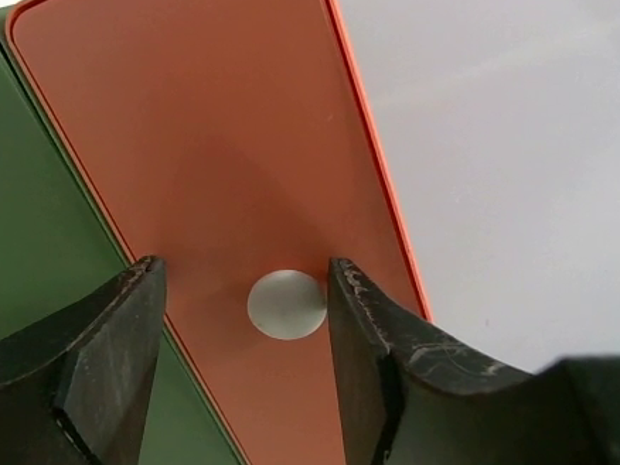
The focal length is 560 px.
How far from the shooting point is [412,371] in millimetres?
74

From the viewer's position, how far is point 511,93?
515 millimetres

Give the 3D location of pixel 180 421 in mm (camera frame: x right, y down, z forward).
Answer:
(-42, 61, 179)

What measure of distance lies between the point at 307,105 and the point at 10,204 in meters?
0.080

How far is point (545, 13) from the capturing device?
494 millimetres

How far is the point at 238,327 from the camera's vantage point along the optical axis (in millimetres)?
158

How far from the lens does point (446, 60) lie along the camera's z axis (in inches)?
20.00

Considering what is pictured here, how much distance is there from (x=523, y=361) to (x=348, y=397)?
0.534 meters

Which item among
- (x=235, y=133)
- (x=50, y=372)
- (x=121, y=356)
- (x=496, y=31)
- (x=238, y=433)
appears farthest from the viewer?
(x=496, y=31)

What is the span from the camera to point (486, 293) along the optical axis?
571 mm

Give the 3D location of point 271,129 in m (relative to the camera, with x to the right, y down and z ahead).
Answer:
(-0.009, -0.024, 0.129)

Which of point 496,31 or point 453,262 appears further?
point 453,262

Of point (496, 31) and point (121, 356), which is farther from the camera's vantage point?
point (496, 31)

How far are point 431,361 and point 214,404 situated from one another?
0.110 m

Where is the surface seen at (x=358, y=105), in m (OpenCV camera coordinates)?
(0.011, -0.029, 0.127)

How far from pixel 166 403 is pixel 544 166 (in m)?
0.459

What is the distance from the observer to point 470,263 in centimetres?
56.3

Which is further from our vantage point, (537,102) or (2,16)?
(537,102)

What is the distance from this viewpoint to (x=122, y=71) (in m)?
0.121

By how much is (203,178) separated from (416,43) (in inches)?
16.58

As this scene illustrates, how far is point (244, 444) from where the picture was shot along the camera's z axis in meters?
0.184

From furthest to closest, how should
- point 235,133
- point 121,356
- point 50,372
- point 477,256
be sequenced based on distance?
point 477,256 → point 235,133 → point 121,356 → point 50,372

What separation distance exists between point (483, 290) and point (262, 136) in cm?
48.4
